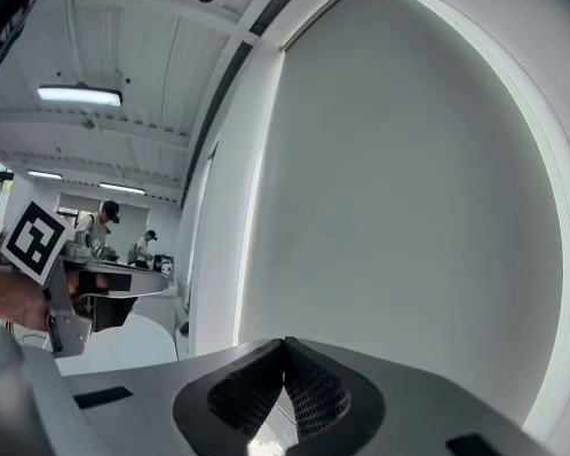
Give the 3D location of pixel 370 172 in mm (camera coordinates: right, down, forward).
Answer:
(161, -109, 311)

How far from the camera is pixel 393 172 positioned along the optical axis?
0.893 feet

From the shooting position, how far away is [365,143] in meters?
0.33

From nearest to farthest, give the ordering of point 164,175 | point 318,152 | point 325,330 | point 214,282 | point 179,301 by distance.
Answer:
point 325,330, point 318,152, point 214,282, point 179,301, point 164,175

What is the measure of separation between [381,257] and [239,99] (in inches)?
41.48

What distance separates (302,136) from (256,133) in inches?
15.36

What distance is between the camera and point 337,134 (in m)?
0.41

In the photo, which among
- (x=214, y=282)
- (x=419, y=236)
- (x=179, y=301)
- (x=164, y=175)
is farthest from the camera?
(x=164, y=175)

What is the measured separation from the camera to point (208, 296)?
2.003 feet

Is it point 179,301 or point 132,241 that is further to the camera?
point 132,241

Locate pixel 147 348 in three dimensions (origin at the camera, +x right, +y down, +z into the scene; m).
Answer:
(-0.797, 0.664, 0.684)

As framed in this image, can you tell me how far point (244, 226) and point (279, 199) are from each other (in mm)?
245

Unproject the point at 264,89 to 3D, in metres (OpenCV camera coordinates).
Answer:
(-0.111, -0.805, 0.888)

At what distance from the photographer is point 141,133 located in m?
2.16

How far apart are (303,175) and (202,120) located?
2.27m

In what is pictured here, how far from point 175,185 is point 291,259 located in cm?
456.2

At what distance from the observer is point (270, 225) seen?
1.897 ft

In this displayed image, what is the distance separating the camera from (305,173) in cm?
47.9

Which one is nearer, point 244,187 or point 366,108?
point 366,108

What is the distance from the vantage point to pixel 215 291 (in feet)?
2.06

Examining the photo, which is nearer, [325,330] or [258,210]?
[325,330]

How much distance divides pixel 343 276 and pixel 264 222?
14.71 inches

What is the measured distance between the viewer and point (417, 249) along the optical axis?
8.51 inches
